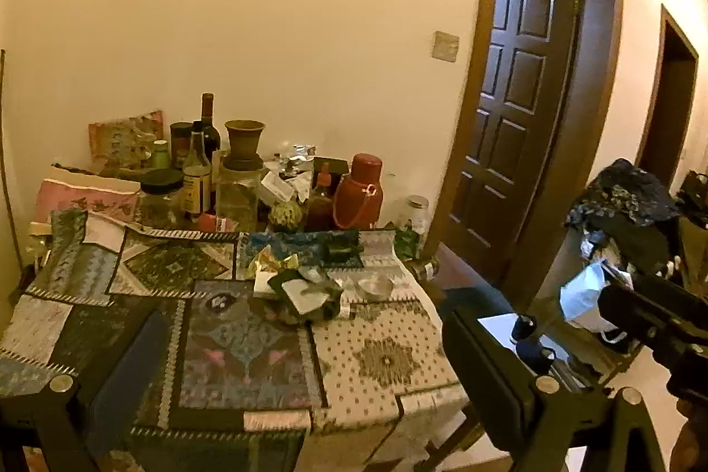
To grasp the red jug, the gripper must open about 0.097 m.
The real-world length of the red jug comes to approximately 0.154 m.
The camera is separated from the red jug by 0.700 m.
